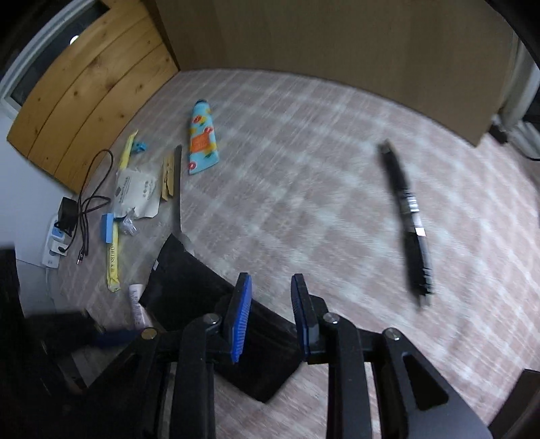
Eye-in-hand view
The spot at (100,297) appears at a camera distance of twenty centimetres.
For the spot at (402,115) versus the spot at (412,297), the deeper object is the spot at (402,115).
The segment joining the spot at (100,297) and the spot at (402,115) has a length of forty-three centimetres.
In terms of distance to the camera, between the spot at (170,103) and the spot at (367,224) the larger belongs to the spot at (170,103).
